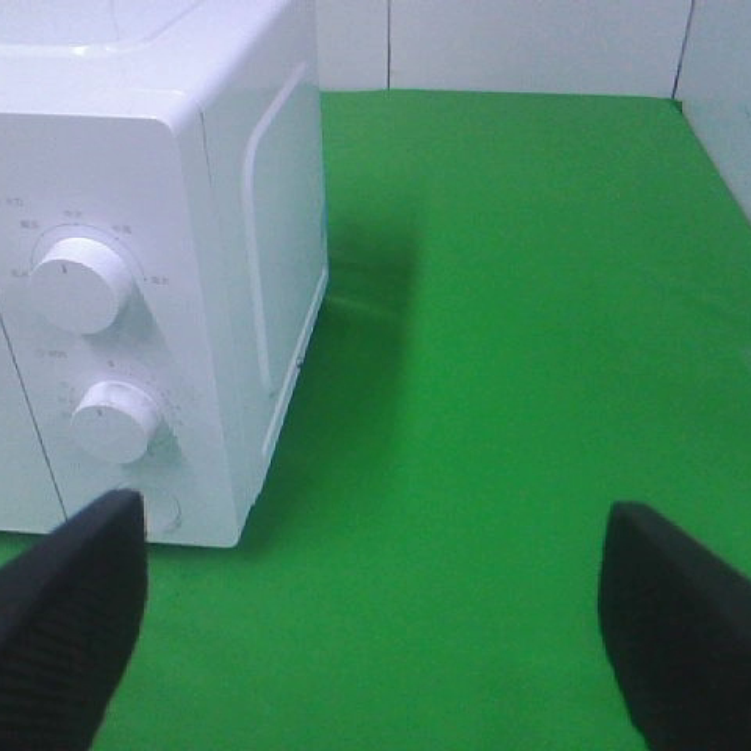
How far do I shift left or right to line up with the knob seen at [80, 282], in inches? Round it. Around 5 in left.
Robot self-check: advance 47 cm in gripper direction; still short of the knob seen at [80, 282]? No
